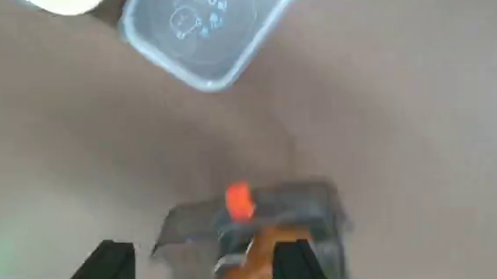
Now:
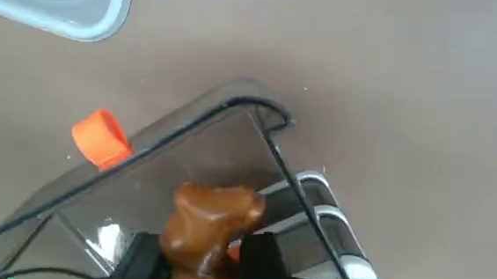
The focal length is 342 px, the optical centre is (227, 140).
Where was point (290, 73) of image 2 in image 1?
[336, 146]
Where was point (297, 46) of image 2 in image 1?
[347, 130]
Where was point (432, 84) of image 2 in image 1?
[430, 176]
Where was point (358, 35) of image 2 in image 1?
[390, 134]
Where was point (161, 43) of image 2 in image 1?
[253, 105]
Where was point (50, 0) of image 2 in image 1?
[185, 58]
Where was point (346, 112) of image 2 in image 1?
[365, 179]
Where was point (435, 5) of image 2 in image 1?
[448, 128]
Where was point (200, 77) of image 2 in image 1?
[272, 132]
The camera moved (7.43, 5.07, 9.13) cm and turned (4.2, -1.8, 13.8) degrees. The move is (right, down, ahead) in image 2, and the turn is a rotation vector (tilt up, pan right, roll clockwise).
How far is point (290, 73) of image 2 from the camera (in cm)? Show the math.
Match in image 1: (336, 146)
Lens distortion: small
Corrected for the turn = (336, 146) rotated by (-4.2, 1.8, -13.8) degrees = (349, 143)
Disparity in y = 143 - 73 = 70 px
Pixels from centre = 143 - 140 = 3 px
Depth = (focal length × move down - pixels from centre × move ahead) / disparity = (342 × 5.07 - 3 × 9.13) / 70 = (1733.94 - 27.39) / 70 = 1706.55 / 70 = 24.4 cm
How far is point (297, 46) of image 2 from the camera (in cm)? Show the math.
Match in image 1: (347, 130)
Lens distortion: small
Corrected for the turn = (347, 130) rotated by (-4.2, 1.8, -13.8) degrees = (356, 125)
Disparity in y = 125 - 46 = 79 px
Pixels from centre = 125 - 140 = -15 px
Depth = (focal length × move down - pixels from centre × move ahead) / disparity = (342 × 5.07 - (-15) × 9.13) / 79 = (1733.94 - (-136.95)) / 79 = 1870.89 / 79 = 23.7 cm
